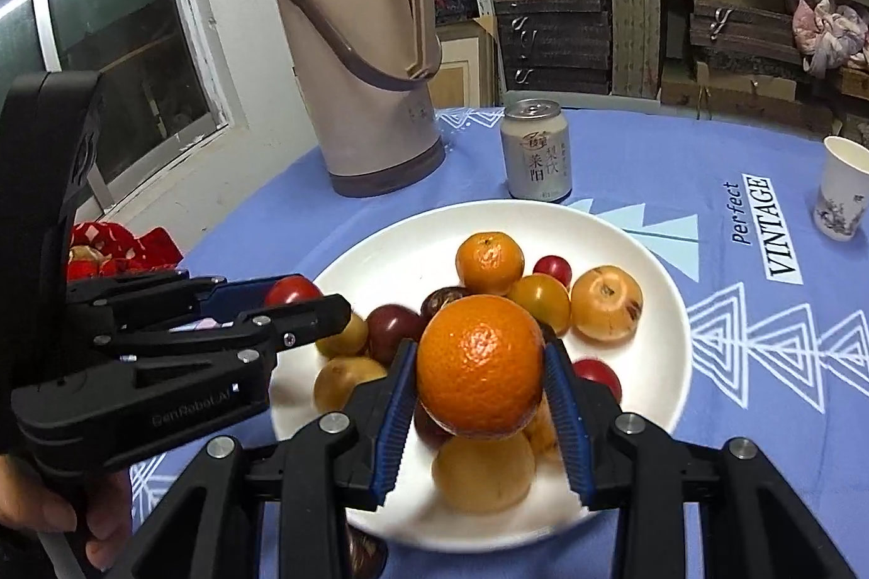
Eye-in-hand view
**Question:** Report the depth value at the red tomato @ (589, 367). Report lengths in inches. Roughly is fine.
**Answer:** I'd estimate 6 in.

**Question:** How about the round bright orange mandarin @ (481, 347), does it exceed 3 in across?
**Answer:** no

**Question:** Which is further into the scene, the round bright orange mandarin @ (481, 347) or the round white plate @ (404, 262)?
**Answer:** That's the round white plate.

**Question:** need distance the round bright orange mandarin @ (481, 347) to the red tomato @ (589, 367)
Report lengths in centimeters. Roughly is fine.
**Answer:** Roughly 8 cm.

